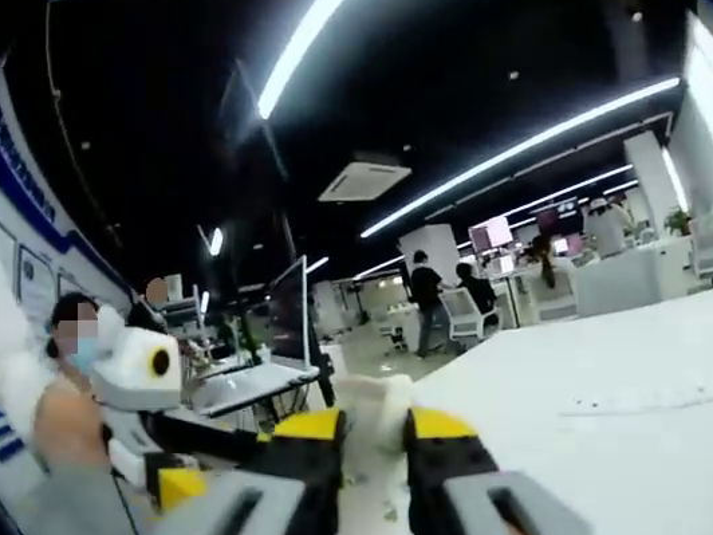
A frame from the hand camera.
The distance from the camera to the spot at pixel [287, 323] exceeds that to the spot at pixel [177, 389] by 0.5 metres.
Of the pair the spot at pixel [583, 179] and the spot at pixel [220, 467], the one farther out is the spot at pixel [583, 179].
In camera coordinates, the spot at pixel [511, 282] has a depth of 3.4 metres.
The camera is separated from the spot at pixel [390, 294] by 5.2 metres.
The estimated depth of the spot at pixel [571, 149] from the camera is 3.5 metres.
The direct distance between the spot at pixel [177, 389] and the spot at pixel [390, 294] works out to 5.1 metres.
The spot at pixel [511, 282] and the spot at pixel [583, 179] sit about 3.1 metres from each other.
